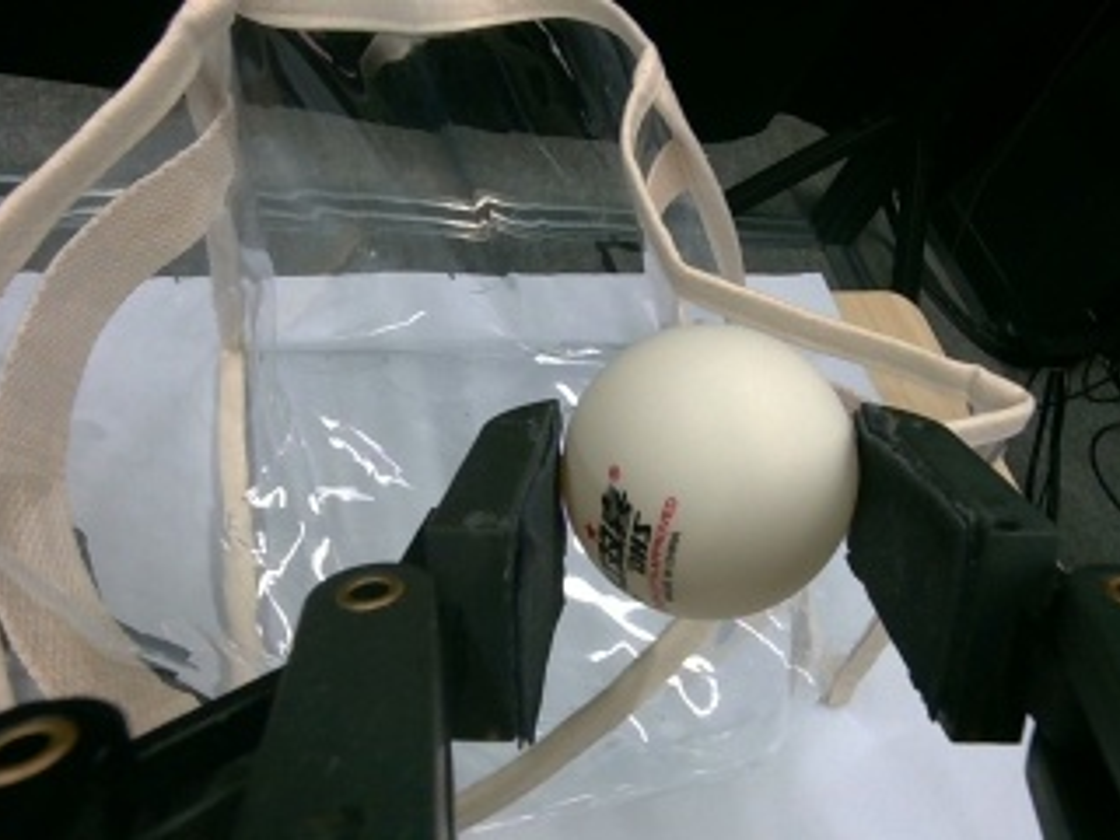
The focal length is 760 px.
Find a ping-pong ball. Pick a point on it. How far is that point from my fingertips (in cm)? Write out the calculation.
Where the fingertips would meet: at (706, 463), depth ≈ 11.2 cm
Ping-pong ball: at (712, 460), depth ≈ 8.4 cm
Forward = object depth - fingertip depth = 8.4 - 11.2 = -2.8 cm
Right of the fingertips ≈ -0.2 cm
Down from the fingertips ≈ -0.2 cm
Total distance = √(forward² + right² + down²) = √((-2.8)² + (-0.2)² + (-0.2)²) = 2.8 cm
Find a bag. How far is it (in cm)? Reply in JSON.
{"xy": [197, 411], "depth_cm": 32.6}
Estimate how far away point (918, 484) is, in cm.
8.0
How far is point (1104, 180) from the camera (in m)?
1.254
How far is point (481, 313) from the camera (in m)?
0.399
